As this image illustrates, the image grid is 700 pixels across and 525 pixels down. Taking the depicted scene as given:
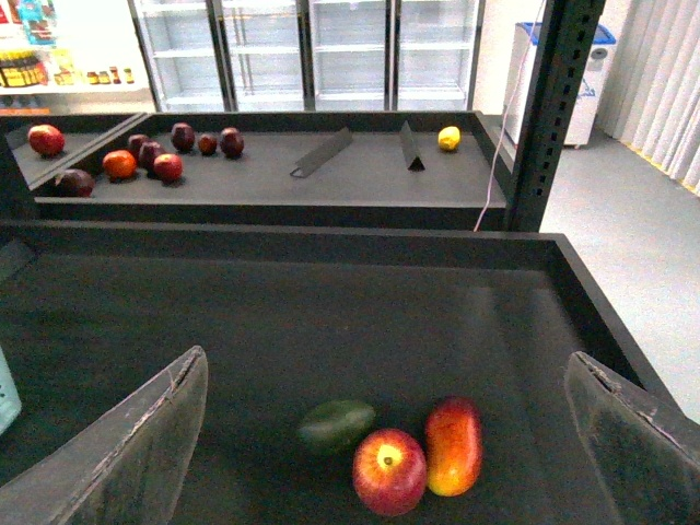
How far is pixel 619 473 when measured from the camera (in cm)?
8.3

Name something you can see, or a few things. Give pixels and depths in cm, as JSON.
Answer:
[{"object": "round glossy apple", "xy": [388, 473], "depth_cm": 43.9}]

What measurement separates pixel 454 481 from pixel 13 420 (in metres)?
0.56

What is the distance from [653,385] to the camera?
520 mm

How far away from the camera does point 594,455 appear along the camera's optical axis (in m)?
0.09

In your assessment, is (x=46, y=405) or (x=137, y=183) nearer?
(x=46, y=405)

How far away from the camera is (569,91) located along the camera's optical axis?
0.68 m

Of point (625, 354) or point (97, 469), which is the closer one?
point (97, 469)

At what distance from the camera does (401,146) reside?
1.41m

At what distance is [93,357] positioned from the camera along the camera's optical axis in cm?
66.1

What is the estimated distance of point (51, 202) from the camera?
95.7 cm

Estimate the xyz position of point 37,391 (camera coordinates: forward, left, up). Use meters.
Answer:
(0.605, 0.438, -0.173)

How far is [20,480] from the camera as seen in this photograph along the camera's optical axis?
6.2cm

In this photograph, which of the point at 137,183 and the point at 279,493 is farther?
the point at 137,183

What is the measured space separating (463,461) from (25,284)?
0.84 meters

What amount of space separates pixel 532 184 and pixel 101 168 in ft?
3.80

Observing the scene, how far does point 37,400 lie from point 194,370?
65.8 centimetres

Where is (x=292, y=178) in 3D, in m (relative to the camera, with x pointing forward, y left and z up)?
(1.191, 0.158, 0.243)
